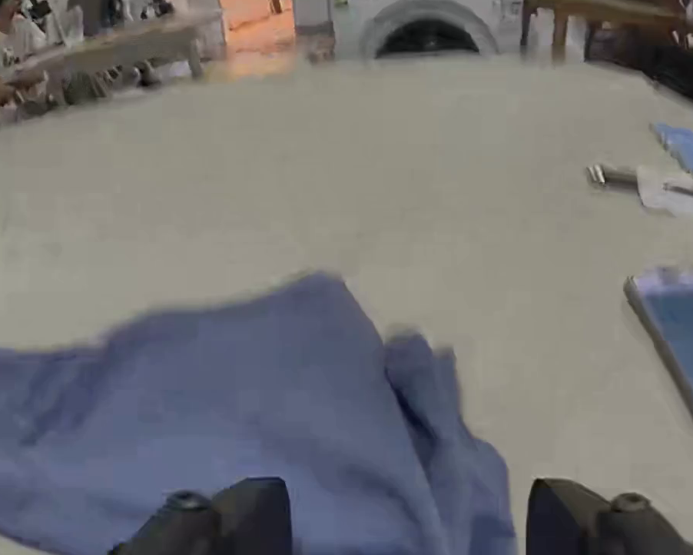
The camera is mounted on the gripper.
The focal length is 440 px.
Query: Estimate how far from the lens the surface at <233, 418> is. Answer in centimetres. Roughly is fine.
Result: Roughly 22 centimetres
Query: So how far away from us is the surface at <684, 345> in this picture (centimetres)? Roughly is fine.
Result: Roughly 21 centimetres
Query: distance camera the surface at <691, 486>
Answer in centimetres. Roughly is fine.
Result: Roughly 16 centimetres
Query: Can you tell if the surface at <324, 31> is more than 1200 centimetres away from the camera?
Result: No
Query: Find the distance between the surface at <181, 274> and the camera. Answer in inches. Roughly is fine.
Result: Roughly 14 inches
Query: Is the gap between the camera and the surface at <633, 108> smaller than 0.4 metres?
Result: No
